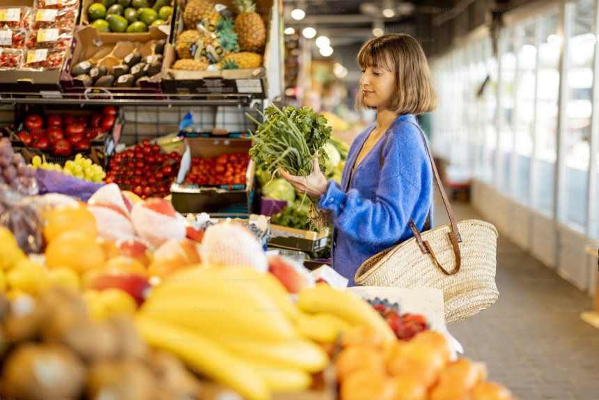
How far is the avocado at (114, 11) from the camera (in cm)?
387.0
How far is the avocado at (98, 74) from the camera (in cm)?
354.1
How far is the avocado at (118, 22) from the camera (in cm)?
380.1
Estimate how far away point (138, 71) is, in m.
3.559
